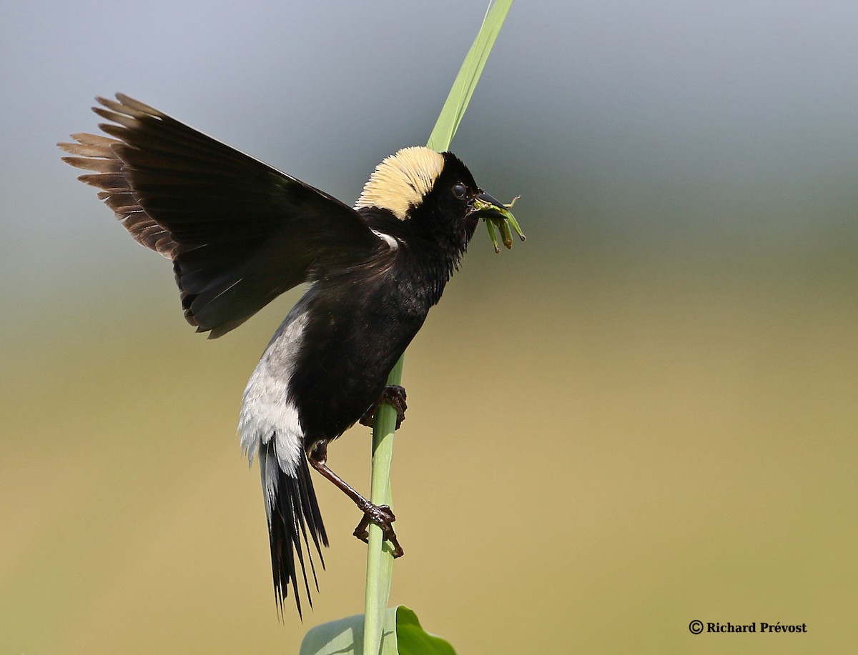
The true length of the black bird, not its pixel size, is 193 mm.
The width of the black bird is 112 mm.
From where the picture was taken, the black bird is about 400 mm away.
